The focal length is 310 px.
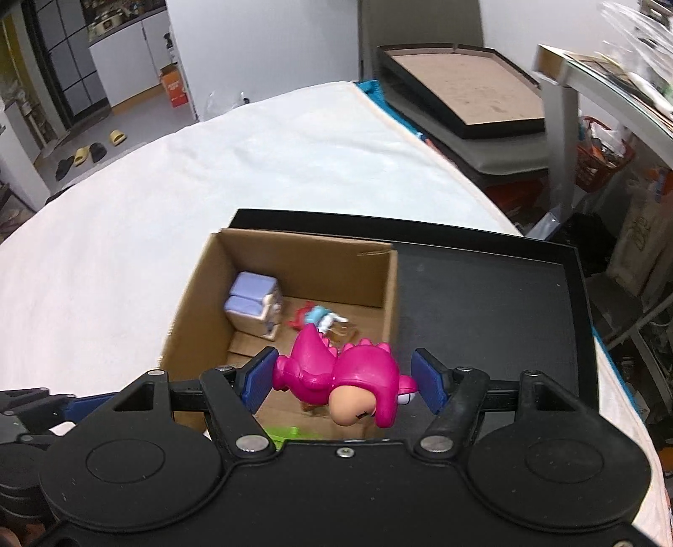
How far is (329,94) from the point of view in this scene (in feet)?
1.96

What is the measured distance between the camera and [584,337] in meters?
0.26

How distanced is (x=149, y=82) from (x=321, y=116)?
246.6 cm

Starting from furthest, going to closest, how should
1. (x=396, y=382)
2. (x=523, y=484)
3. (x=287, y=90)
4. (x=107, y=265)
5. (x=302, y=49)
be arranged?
1. (x=287, y=90)
2. (x=302, y=49)
3. (x=107, y=265)
4. (x=396, y=382)
5. (x=523, y=484)

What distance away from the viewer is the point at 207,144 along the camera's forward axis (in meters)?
0.53

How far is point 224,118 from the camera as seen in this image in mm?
584

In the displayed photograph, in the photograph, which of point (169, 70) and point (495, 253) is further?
point (169, 70)

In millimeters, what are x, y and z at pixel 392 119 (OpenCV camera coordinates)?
(86, -289, 519)

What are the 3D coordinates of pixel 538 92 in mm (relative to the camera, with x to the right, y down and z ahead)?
(536, -514, 639)

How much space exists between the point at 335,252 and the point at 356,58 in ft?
5.56

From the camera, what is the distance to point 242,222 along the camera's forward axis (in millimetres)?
372

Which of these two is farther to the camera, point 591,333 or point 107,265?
point 107,265

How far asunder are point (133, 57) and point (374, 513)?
2.94 m

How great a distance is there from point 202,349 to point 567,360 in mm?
366

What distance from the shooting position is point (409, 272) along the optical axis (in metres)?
0.34

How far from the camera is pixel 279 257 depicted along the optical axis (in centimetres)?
26.7

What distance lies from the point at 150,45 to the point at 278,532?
2.90 m

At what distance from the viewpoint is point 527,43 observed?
1.917ft

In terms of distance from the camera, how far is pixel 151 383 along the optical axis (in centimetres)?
7.9

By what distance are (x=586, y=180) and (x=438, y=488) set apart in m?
0.62

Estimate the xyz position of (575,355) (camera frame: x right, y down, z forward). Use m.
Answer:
(0.253, 0.087, 0.270)

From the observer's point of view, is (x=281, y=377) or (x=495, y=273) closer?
(x=281, y=377)

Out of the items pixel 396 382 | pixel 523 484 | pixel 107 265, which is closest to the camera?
pixel 523 484
